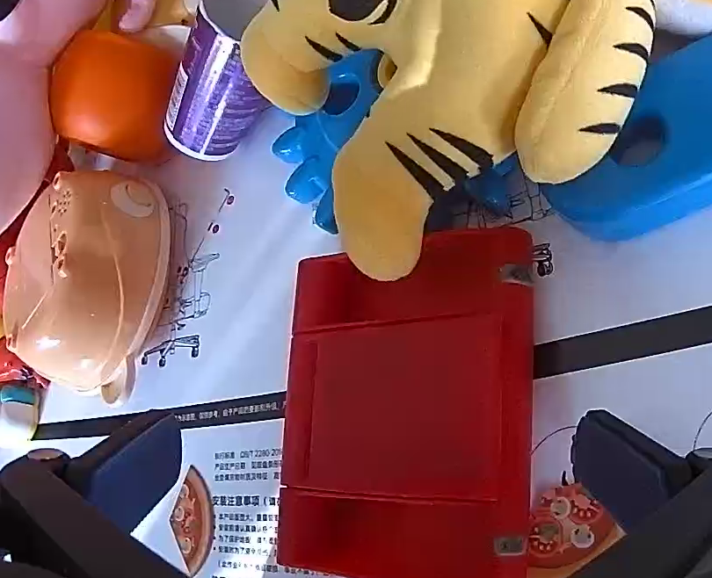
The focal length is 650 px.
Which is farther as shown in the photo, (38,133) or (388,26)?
(38,133)

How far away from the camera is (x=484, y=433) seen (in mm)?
162

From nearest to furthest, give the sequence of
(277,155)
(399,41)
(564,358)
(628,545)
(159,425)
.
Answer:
(628,545)
(159,425)
(399,41)
(564,358)
(277,155)

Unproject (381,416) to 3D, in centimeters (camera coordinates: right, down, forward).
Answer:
(0.7, 3.6, 18.1)

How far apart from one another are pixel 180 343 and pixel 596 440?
199 millimetres

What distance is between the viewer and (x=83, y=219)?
0.26 m

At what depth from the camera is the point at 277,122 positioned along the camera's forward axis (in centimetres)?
26.8

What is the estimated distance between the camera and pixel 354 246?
171 mm

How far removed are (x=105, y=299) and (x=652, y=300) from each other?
204mm

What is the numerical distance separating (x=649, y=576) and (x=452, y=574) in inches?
4.40

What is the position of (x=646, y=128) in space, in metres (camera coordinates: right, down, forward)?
(0.076, -0.042, 0.156)

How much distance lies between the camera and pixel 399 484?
172mm

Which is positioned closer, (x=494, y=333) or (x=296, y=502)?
(x=494, y=333)

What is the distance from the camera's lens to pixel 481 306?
17.3cm

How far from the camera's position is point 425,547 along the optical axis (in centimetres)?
17.0

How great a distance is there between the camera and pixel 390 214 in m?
0.16

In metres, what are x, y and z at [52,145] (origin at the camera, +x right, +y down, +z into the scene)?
(-0.146, -0.067, 0.285)

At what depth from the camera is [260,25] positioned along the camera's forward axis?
18.4 cm

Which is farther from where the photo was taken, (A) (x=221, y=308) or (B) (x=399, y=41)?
(A) (x=221, y=308)

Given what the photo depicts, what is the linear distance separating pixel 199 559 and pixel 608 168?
0.20 m

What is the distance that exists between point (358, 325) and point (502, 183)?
0.196 feet

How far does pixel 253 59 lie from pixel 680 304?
0.14m

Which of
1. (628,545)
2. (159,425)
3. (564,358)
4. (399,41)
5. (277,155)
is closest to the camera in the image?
(628,545)
